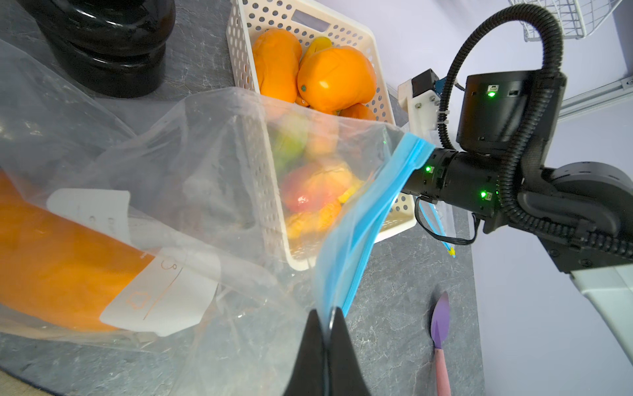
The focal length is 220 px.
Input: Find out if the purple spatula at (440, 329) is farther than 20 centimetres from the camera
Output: Yes
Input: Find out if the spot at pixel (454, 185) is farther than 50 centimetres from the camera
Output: No
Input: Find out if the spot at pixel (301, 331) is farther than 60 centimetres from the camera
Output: No
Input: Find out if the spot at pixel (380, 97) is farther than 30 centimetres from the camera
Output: Yes
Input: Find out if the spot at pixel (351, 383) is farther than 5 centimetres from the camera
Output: Yes
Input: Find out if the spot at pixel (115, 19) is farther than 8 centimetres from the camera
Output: Yes
